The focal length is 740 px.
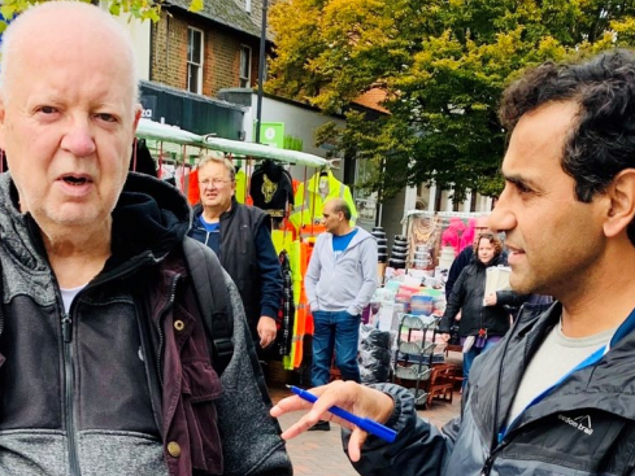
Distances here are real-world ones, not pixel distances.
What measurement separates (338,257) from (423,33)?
500 inches

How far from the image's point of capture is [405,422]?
1.67 metres

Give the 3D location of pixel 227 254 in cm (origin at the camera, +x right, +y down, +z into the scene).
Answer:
(-66, 12, 561)

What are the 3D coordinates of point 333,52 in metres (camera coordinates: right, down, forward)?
(0.40, -4.73, 18.82)

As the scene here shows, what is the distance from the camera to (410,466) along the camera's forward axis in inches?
66.7

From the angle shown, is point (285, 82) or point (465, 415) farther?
point (285, 82)

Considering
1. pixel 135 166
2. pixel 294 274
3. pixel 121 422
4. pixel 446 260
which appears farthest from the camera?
pixel 446 260

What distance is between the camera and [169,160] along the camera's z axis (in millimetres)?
10149

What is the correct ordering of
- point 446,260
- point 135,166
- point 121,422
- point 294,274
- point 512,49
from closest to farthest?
point 121,422 → point 135,166 → point 294,274 → point 446,260 → point 512,49

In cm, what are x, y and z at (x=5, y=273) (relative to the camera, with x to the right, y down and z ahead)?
(-62, 7, 155)

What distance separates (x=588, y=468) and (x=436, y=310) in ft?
25.4

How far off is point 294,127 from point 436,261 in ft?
21.5

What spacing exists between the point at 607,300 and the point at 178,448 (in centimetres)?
88

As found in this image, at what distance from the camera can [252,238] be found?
569 cm

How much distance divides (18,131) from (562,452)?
119cm

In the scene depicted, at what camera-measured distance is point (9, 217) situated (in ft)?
5.18

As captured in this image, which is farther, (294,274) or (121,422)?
(294,274)

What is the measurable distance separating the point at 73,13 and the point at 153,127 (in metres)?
4.75

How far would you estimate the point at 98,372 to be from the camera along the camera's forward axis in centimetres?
152

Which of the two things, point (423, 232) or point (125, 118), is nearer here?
point (125, 118)

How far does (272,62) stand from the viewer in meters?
20.0

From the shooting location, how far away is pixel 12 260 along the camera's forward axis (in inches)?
61.6

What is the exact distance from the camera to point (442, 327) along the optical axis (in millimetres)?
7285
